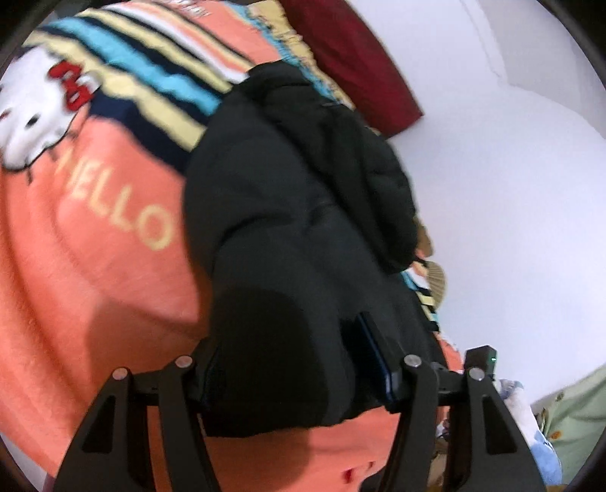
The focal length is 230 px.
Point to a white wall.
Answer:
(511,189)

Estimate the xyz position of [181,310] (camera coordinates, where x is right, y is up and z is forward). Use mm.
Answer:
(-64, -30, 111)

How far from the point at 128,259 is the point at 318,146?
0.825 feet

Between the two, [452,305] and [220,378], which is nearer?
[220,378]

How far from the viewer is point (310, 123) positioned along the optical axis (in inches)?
10.43

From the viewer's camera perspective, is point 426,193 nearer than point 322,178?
No

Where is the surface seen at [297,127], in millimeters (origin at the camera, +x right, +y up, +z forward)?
(-4, 157, 254)

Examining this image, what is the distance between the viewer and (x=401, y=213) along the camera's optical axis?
0.281 metres

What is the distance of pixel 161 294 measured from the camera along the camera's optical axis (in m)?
0.106

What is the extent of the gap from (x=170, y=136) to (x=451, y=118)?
196.3 cm

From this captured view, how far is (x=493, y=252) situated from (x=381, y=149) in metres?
0.947

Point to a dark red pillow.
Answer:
(360, 57)

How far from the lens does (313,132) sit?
0.878 feet

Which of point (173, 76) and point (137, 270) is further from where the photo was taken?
point (173, 76)

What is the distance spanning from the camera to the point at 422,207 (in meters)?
1.231

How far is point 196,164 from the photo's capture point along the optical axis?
0.150 metres

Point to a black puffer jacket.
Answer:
(299, 212)

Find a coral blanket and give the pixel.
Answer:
[99, 273]

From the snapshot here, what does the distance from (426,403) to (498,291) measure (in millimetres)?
1082

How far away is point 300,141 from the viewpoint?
0.256 metres

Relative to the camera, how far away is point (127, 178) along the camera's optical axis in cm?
10.8
